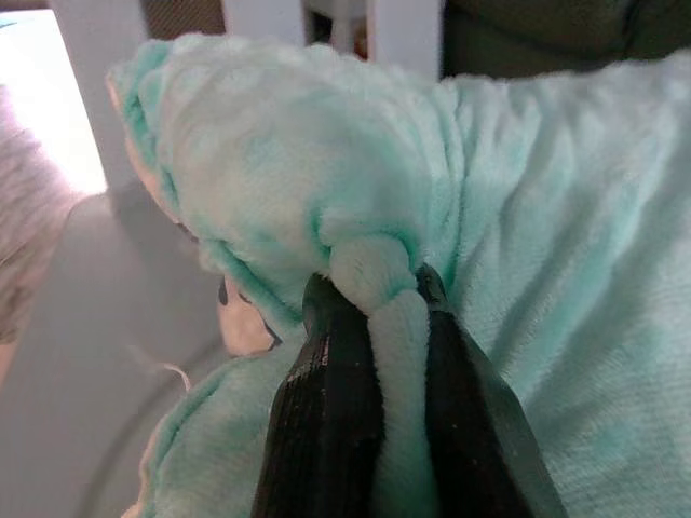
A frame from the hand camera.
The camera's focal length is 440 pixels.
1. Who's farther from the camera here, point column 212, row 87 or point column 560, row 372?
point column 212, row 87
2. Who's farther from the camera here, point column 189, row 172 or point column 243, row 457?
point column 189, row 172
3. Report the depth value at the pillow @ column 540, row 216. Use mm. Leave out the unit.
114
4. Where along the depth axis is point column 660, row 155, counting from the camera? Use mm. Leave out the unit.
120
